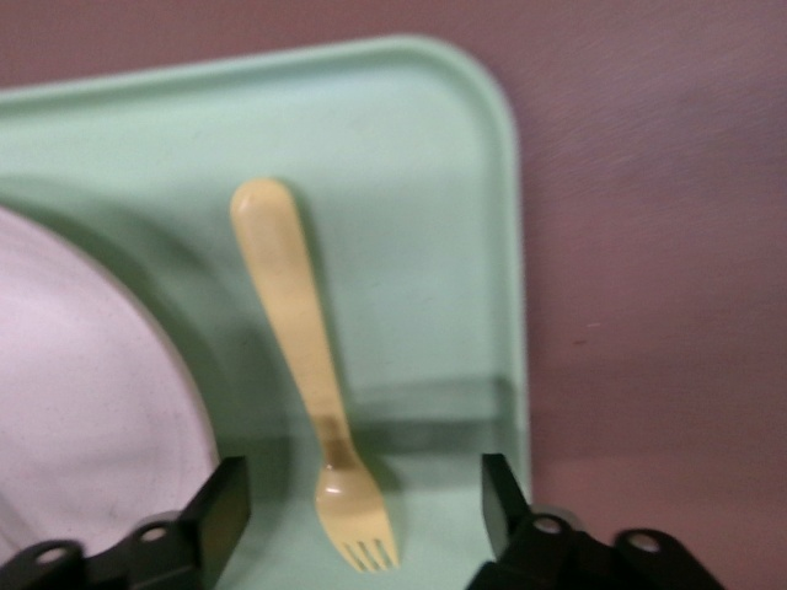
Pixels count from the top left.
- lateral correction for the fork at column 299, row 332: Left
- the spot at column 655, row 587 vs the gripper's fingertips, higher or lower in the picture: Lower
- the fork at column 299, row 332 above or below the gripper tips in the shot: Above
